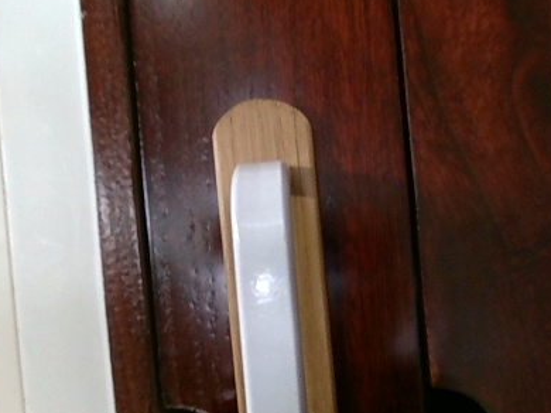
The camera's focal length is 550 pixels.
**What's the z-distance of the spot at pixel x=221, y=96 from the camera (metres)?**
0.166

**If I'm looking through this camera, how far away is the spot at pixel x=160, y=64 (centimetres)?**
16.9

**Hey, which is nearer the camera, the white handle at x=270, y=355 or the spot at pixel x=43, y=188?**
white handle at x=270, y=355

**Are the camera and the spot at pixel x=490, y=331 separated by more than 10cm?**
yep

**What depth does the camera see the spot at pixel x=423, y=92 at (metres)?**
0.158

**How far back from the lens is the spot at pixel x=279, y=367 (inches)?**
5.1

